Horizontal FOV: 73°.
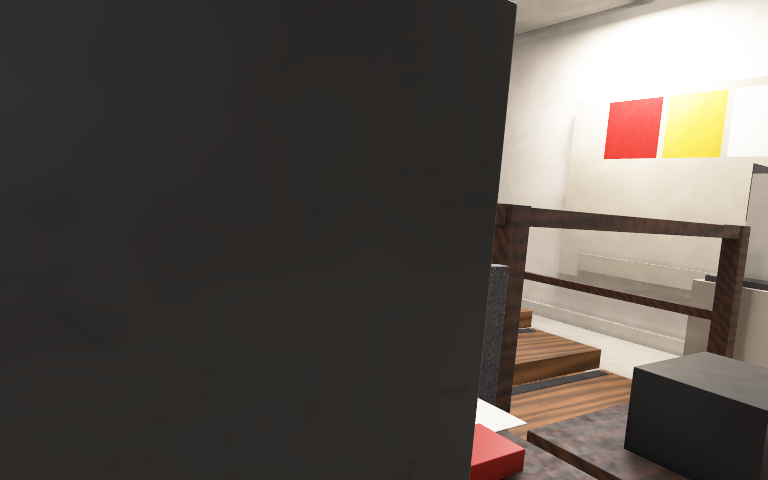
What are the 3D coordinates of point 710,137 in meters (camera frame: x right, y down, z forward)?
(2.851, -0.895, 4.496)

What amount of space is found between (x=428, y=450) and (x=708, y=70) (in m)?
5.49

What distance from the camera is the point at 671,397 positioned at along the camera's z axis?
3.714 ft

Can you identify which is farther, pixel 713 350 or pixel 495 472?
pixel 713 350

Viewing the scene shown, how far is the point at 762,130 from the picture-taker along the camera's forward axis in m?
4.18

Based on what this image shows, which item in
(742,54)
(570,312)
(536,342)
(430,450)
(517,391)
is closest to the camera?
(430,450)

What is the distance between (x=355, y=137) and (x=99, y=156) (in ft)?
0.33

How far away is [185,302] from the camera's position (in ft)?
0.64

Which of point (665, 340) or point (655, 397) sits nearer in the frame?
point (655, 397)

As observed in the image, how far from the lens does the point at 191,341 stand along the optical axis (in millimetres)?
197

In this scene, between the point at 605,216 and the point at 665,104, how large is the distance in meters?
3.40

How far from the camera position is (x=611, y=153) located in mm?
5258

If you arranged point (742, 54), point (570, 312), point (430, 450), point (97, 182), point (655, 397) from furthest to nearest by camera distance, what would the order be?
1. point (570, 312)
2. point (742, 54)
3. point (655, 397)
4. point (430, 450)
5. point (97, 182)

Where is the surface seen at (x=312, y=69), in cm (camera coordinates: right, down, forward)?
(-2.9, -7.0, 21.2)

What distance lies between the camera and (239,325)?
207 millimetres

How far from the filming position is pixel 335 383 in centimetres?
23.6

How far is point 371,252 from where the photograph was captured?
9.40 inches

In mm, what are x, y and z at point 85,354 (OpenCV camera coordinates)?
(-102, 39, 177)

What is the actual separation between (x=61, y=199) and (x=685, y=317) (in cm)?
545.8

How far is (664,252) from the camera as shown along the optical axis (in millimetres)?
4797

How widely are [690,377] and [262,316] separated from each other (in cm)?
122.9

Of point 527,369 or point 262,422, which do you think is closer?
point 262,422

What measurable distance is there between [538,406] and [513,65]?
4957 mm
